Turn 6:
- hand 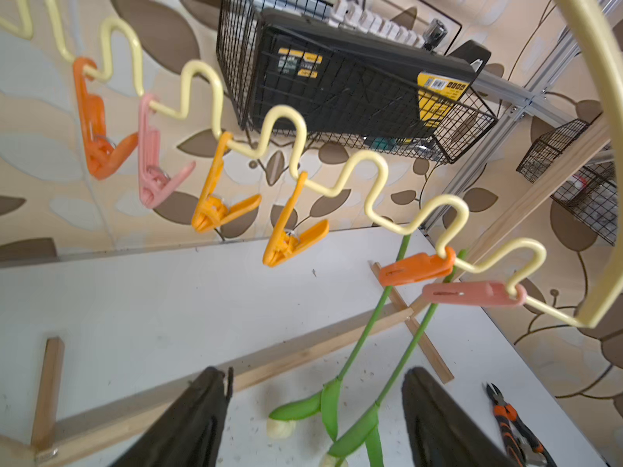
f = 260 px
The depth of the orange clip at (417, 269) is 17.6 centimeters.
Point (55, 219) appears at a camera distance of 41.5 centimeters.
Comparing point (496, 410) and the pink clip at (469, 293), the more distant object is point (496, 410).
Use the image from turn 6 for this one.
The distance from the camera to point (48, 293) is 40.4 centimeters.
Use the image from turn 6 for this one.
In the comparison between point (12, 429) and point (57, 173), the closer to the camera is point (12, 429).
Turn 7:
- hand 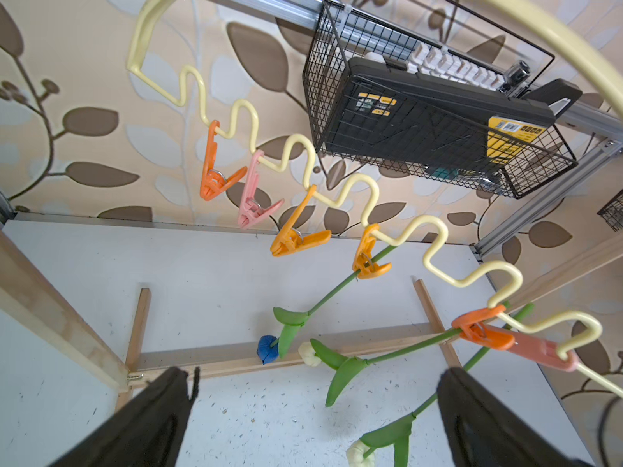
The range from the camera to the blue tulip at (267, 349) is 39.9 centimeters.
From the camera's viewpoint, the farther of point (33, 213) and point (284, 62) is point (33, 213).
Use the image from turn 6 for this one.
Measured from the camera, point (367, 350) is 50.7 centimeters away.
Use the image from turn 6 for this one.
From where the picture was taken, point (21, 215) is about 39.3 centimeters away.
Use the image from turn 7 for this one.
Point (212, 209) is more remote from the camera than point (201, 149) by 11.0 centimeters.
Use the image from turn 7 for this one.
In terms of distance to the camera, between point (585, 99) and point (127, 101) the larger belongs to point (585, 99).
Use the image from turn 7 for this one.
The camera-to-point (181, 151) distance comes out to 45.1 centimeters.
